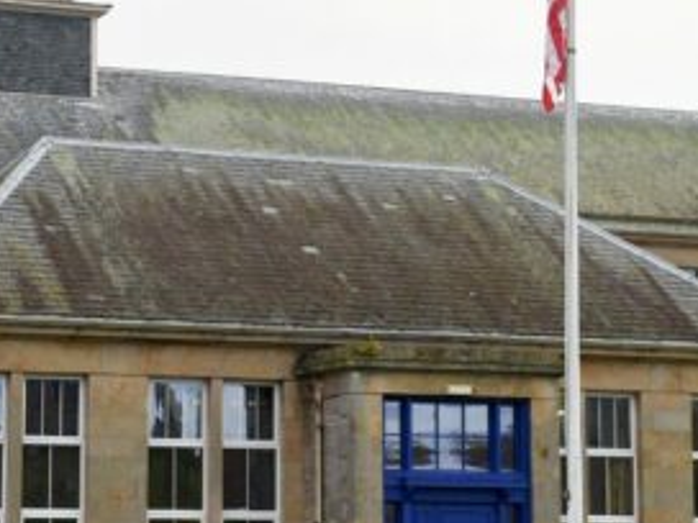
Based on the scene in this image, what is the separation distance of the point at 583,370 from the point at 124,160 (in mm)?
8099

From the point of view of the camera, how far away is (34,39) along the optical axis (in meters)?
51.1

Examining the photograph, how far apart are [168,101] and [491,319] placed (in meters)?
17.7

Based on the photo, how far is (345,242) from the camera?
3732 cm

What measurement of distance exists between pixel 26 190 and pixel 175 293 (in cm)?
315

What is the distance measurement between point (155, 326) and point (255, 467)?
8.50 feet

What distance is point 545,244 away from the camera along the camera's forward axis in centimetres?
3908

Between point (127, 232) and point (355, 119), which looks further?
point (355, 119)

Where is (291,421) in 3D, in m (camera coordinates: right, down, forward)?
(-0.83, 2.31, 34.29)

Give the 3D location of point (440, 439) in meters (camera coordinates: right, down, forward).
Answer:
(1.29, 2.52, 33.77)

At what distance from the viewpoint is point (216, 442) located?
111ft

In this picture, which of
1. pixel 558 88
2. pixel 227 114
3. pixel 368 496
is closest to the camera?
pixel 558 88

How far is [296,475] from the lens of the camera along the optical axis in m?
34.2

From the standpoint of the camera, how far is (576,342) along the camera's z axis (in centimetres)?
2584

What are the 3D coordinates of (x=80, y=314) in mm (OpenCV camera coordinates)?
(-3761, 740, 33244)

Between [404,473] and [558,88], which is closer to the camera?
[558,88]

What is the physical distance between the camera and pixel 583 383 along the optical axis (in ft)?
116

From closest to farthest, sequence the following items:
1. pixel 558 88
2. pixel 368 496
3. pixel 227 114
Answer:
pixel 558 88 → pixel 368 496 → pixel 227 114

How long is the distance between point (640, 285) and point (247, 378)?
7524mm

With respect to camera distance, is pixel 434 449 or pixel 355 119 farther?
pixel 355 119

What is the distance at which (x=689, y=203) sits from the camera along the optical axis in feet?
178

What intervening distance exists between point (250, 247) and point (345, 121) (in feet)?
58.1

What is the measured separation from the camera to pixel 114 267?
34.7 meters
